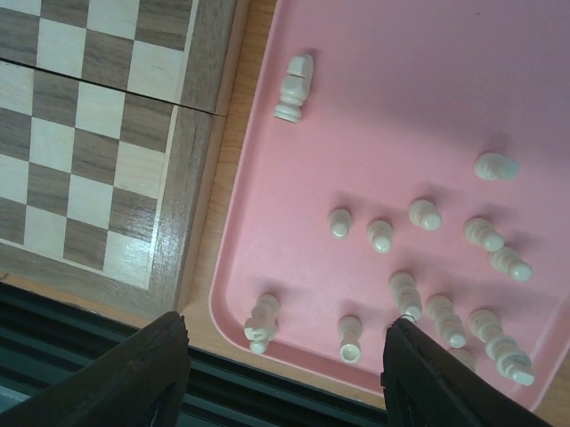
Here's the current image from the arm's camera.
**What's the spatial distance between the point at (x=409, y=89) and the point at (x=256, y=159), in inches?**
3.9 in

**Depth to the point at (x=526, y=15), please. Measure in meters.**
0.184 m

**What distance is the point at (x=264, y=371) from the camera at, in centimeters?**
26.0 cm

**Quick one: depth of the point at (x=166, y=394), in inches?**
3.2 in

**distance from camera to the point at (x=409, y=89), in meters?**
0.201 m

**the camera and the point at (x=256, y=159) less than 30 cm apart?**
yes

